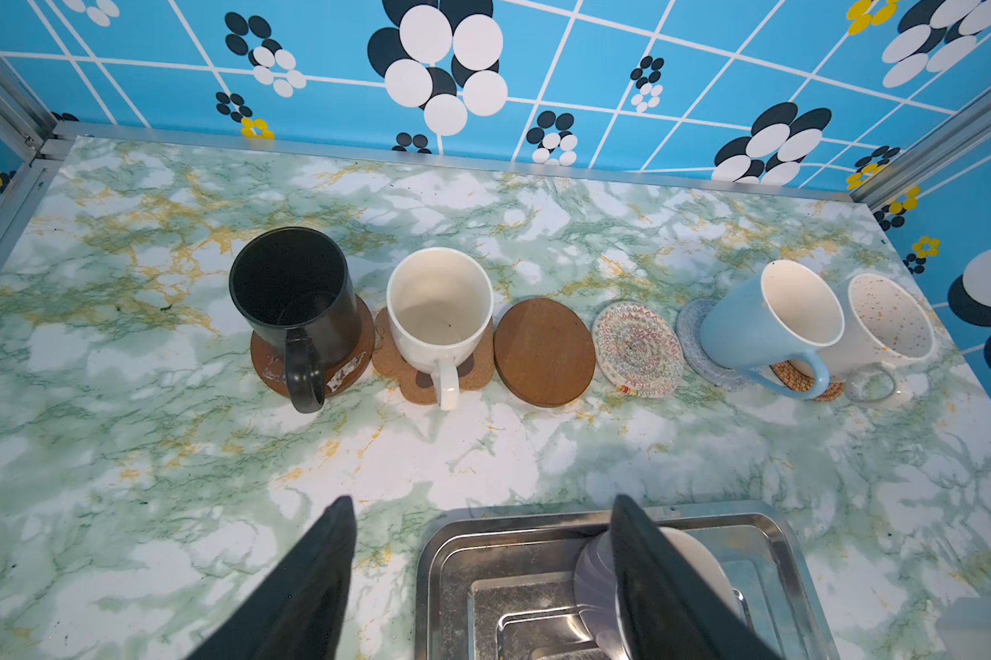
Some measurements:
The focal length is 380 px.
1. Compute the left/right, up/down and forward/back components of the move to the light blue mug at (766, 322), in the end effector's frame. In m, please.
0.262 m right, 0.083 m down, 0.234 m forward
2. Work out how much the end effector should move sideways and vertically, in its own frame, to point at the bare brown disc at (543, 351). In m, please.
0.071 m right, 0.134 m down
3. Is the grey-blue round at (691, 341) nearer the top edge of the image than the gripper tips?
yes
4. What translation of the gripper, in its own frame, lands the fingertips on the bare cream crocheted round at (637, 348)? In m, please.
0.179 m right, 0.145 m down, 0.289 m forward
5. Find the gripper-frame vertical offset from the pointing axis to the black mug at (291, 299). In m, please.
0.071 m down
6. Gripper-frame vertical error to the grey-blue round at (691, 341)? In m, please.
0.147 m down
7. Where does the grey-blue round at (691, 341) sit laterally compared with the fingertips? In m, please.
0.247 m right
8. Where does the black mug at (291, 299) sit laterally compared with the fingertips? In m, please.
0.173 m left
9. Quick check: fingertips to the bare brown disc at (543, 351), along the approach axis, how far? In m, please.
0.269 m
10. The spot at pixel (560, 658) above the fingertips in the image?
no
